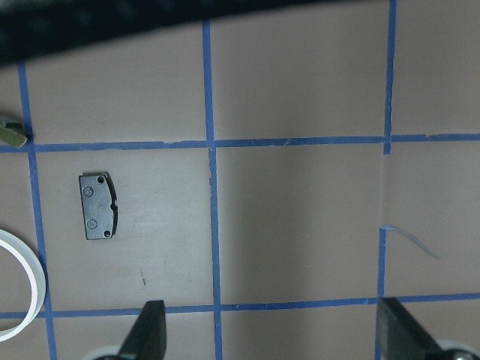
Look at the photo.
[request] Which direction, left or right, aligns the end effector with the plate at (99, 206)?
[reply] Left
